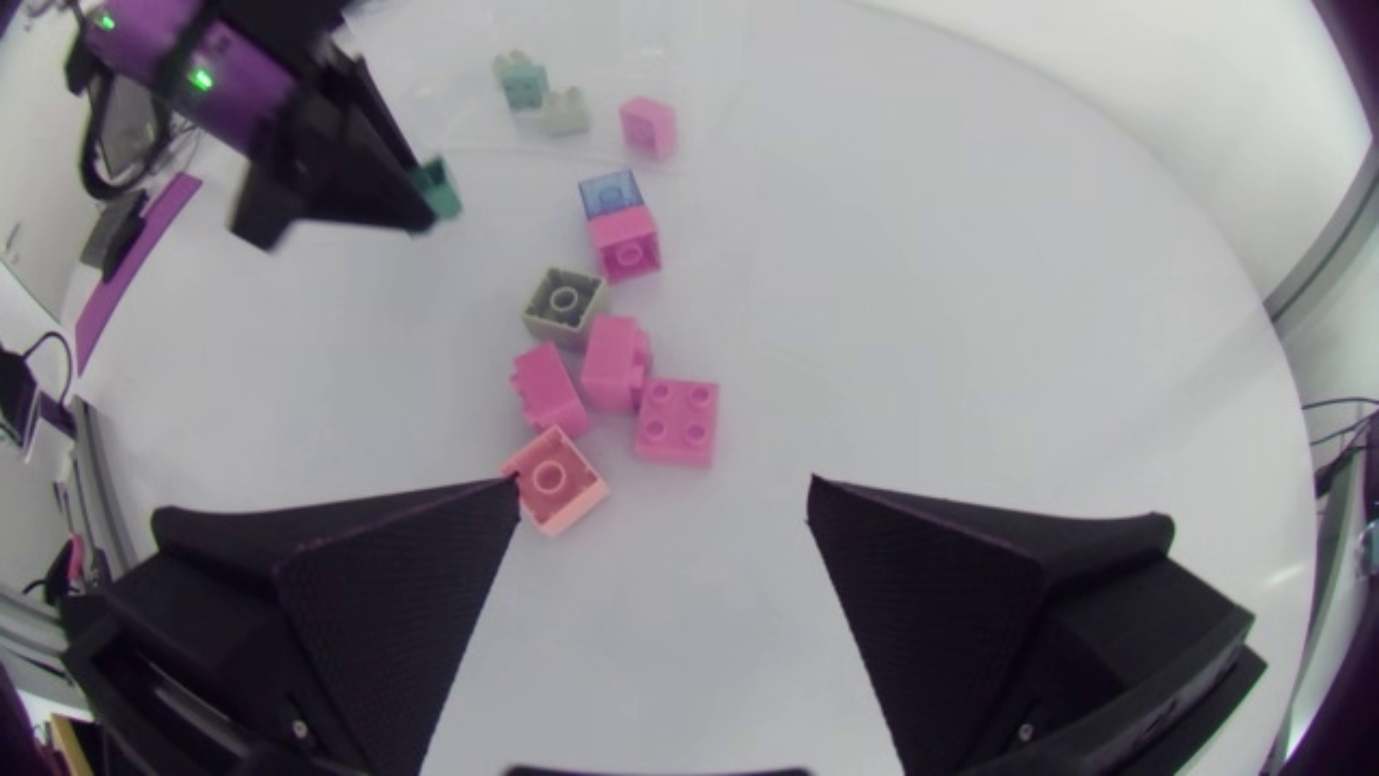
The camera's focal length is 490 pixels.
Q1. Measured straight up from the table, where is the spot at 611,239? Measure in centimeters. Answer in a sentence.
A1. It's 3.0cm up.

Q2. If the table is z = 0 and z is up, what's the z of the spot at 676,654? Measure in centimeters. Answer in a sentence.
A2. Its height is 0.0cm.

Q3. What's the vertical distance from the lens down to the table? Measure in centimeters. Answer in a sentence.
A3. It's 20.0cm up.

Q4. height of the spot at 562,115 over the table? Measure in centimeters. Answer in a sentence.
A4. It's 1.8cm up.

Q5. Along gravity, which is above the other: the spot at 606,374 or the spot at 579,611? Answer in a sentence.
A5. It's the spot at 606,374.

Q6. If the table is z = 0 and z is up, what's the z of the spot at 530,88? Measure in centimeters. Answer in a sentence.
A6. It's 2.1cm up.

